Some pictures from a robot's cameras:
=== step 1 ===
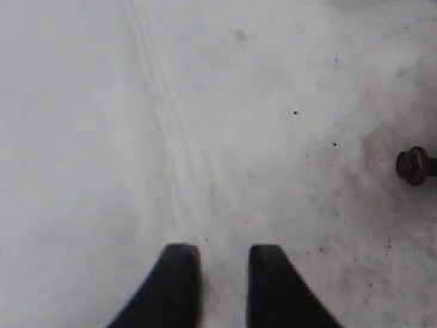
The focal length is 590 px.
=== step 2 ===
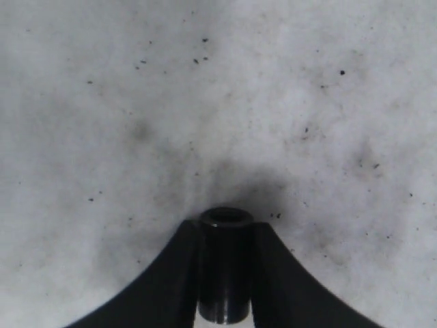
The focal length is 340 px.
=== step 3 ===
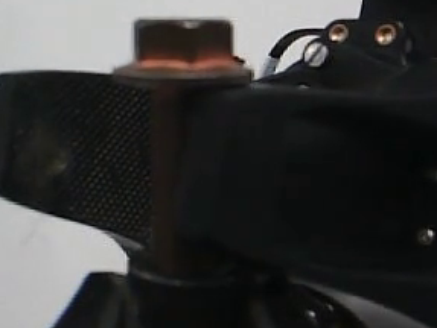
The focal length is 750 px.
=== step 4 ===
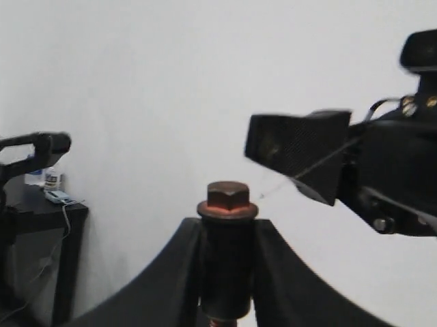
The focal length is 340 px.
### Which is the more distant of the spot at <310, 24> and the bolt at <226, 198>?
The spot at <310, 24>.

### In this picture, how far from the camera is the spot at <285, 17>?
Approximately 0.708 m.

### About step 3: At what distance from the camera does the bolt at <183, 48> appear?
Approximately 0.099 m.

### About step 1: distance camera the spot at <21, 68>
Approximately 0.308 m.

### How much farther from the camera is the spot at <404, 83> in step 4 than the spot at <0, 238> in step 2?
0.489 m.

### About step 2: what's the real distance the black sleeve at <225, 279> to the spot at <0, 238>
Approximately 0.076 m.

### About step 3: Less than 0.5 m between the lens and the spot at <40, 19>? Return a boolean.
False

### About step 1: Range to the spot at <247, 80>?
Approximately 0.322 m.

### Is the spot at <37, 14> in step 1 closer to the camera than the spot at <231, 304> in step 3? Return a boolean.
False

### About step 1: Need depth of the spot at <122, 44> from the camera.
Approximately 0.319 m.

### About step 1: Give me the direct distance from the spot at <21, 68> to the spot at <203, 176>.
Approximately 0.112 m.

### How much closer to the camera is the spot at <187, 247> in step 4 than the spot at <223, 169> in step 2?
0.023 m.

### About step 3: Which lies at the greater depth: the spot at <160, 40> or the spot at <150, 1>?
The spot at <150, 1>.

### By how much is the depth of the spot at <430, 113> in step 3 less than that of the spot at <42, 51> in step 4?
1.164 m.

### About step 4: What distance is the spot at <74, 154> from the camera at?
Approximately 1.237 m.

